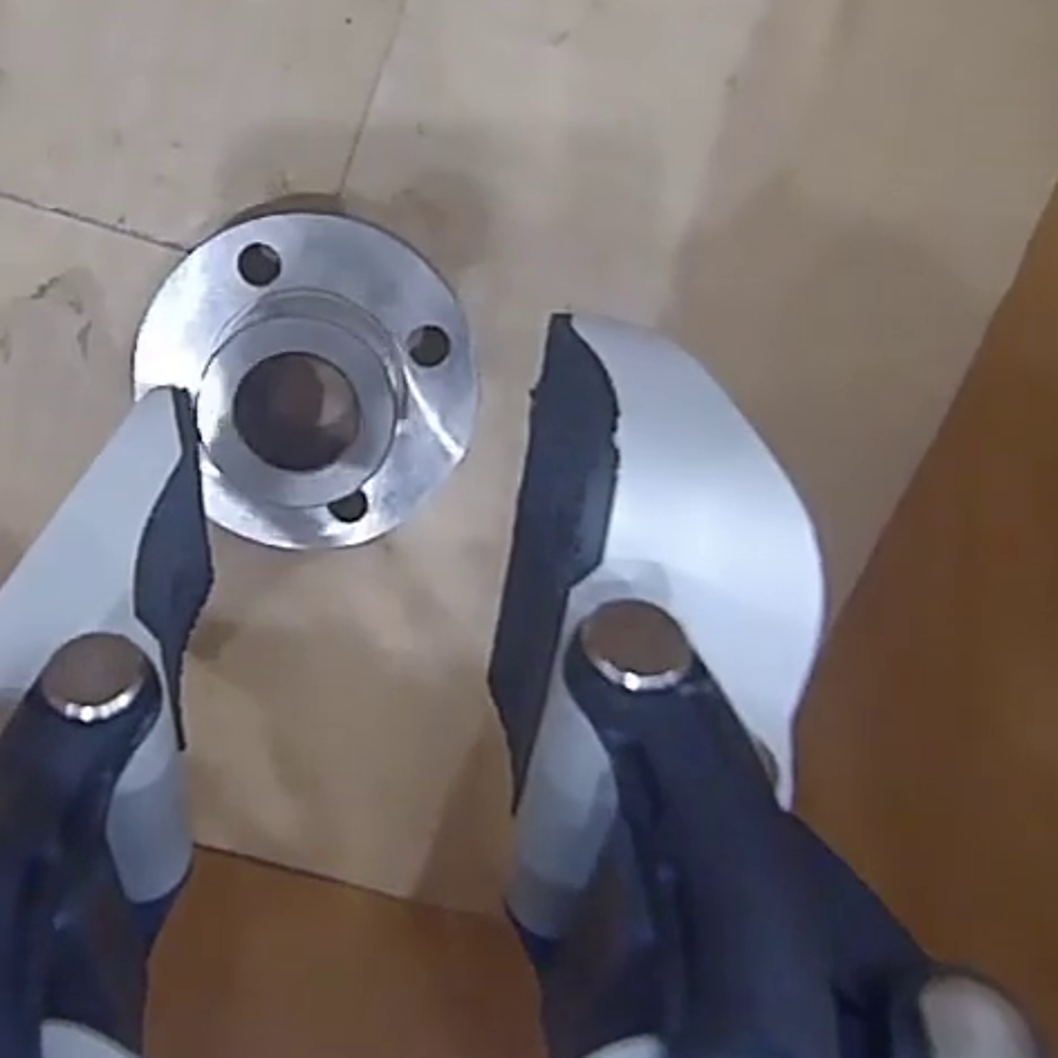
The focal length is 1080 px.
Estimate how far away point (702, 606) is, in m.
0.098
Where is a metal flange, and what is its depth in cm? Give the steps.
Position in the image: (305, 411)
Opposite edges: (229, 225), (400, 523)
Apparent span = √((400 − 229)² + (523 − 225)²) = 344 px
True span ≈ 5.6 cm
Depth = focal length × true span ÷ apparent span = 1080 × 5.6 ÷ 344 = 17.6 cm
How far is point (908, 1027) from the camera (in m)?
0.067
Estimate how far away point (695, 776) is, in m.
0.079
